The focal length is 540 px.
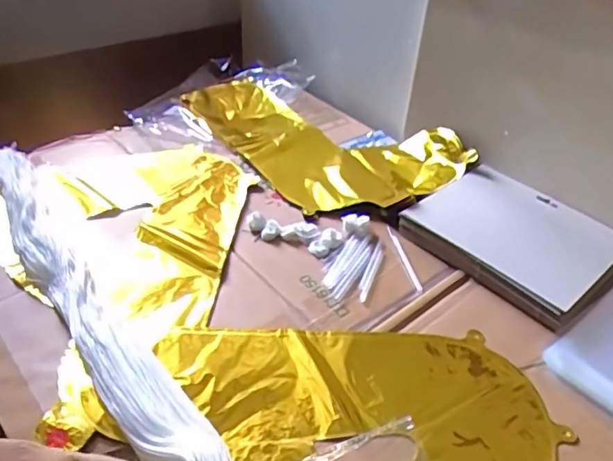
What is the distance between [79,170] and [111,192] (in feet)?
0.27

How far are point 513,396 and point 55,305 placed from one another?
0.41m

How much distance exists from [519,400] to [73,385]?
37.3cm

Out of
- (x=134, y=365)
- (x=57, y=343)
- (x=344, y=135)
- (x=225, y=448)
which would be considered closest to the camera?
(x=225, y=448)

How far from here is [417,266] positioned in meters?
0.58

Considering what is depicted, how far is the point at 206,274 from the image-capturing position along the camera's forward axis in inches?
21.52

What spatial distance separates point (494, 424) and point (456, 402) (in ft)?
0.11

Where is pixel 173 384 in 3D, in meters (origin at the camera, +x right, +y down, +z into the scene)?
(-0.107, 0.124, 0.439)

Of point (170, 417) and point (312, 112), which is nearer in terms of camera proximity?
point (170, 417)

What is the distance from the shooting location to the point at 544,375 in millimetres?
483

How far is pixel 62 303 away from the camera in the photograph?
49.2 cm

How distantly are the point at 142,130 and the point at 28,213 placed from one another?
0.24 m

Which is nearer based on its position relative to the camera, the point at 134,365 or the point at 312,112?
the point at 134,365

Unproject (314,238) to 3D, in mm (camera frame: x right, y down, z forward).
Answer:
(9, 9, 592)

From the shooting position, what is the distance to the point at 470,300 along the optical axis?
1.789 feet

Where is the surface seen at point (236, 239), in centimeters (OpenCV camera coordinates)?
(-7.6, 1.0, 59.4)

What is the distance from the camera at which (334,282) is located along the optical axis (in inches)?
21.61

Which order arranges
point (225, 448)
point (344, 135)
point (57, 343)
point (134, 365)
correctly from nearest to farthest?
point (225, 448), point (134, 365), point (57, 343), point (344, 135)

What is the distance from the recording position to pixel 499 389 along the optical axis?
46.7 centimetres

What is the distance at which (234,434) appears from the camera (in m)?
0.41

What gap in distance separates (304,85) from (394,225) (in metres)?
0.40

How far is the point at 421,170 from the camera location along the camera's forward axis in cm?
72.6
